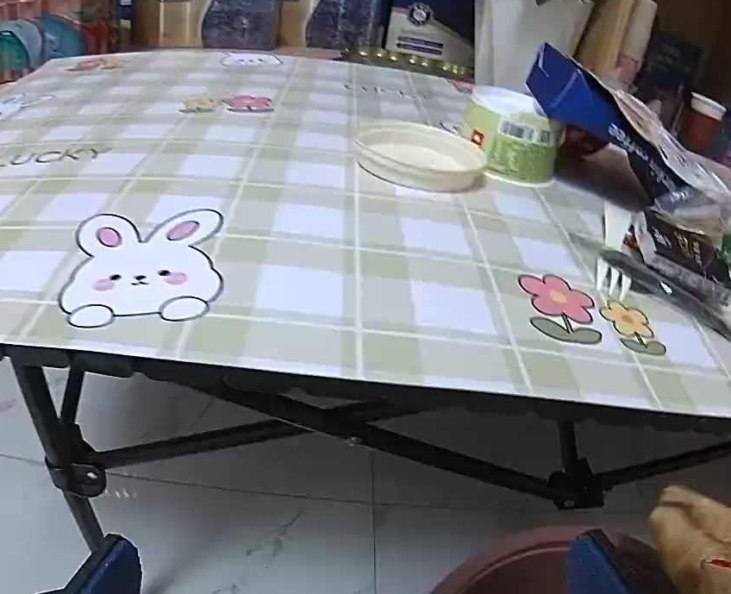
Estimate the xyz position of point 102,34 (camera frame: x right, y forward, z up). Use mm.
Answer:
(-395, 679, 425)

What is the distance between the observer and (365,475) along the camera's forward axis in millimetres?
728

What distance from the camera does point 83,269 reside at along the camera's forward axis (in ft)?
0.706

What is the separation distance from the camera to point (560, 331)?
232mm

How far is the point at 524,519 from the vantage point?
0.705m

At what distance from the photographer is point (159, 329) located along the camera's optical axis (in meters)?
0.190

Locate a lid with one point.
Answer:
(419,156)

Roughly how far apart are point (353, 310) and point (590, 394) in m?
0.104

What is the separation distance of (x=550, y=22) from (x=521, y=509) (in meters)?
0.706

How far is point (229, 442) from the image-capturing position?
32.9 centimetres

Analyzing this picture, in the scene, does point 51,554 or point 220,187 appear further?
point 51,554

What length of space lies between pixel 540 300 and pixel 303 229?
0.122 metres

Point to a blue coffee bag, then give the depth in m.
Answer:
(604, 121), 0.330 m

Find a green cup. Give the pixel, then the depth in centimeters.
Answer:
(509, 134), 35.6 centimeters

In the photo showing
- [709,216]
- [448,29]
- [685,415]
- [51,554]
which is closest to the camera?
[685,415]

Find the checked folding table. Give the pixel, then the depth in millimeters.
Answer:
(268, 242), 251 millimeters

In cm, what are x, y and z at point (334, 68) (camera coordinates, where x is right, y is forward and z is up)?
(-3.4, 59.4, 27.5)

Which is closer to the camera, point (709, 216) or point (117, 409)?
point (709, 216)

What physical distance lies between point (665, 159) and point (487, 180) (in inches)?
5.30

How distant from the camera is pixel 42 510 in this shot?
1.911 ft

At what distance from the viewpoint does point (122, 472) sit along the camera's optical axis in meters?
0.660
